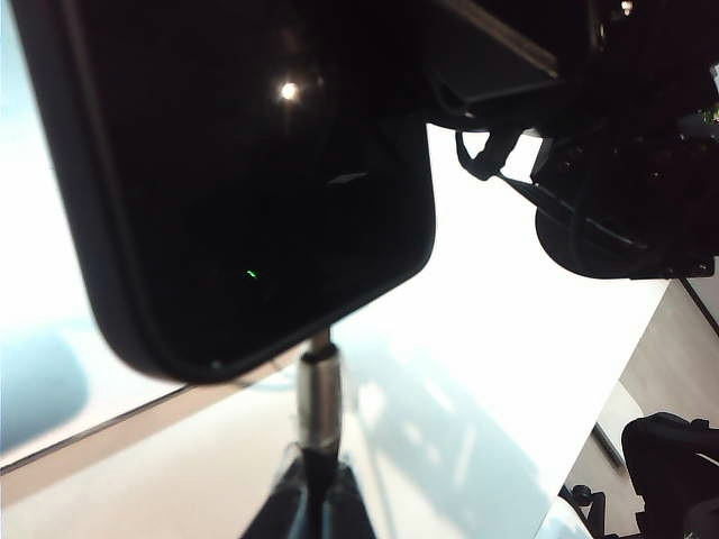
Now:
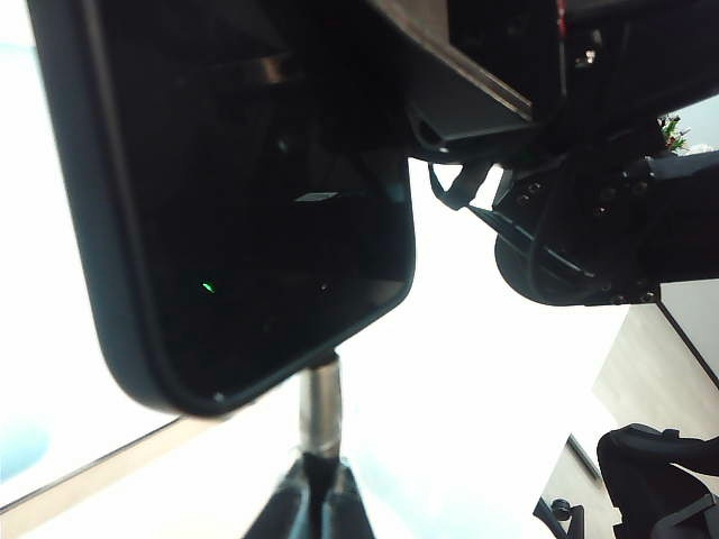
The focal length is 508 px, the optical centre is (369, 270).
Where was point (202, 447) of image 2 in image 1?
[228, 409]
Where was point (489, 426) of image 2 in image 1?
[517, 405]
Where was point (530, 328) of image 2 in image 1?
[563, 309]
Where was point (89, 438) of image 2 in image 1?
[115, 392]
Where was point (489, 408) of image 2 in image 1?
[518, 387]
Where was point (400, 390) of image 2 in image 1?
[428, 364]
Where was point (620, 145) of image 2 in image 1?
[686, 99]
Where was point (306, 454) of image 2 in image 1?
moved
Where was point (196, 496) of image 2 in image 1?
[220, 457]
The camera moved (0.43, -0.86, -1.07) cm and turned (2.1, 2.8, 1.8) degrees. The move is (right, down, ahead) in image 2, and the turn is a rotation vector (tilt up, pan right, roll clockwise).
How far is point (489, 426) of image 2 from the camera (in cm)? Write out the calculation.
In image 1: (517, 405)
Lens distortion: small
With the camera's turn undone = (517, 405) rotated by (-2.1, -2.8, -1.8) degrees = (496, 419)
Parallax in x = 496 - 489 = 7 px, too small to triangulate
Depth ≈ 43.6 cm
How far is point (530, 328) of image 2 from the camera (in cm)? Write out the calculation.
In image 1: (563, 309)
Lens distortion: small
With the camera's turn undone = (563, 309) rotated by (-2.1, -2.8, -1.8) degrees = (537, 321)
Parallax in x = 537 - 530 = 7 px, too small to triangulate
Depth ≈ 60.2 cm
